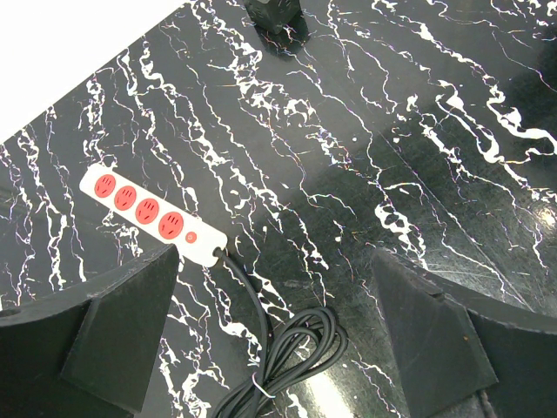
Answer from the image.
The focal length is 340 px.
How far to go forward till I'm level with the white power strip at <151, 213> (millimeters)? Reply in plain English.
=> In the gripper's forward direction, the gap from the tips to the white power strip at <151, 213> measures 198 millimeters.
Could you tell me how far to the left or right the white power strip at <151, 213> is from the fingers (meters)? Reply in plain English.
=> With respect to the gripper tips, the lateral displacement of the white power strip at <151, 213> is 0.164 meters left.
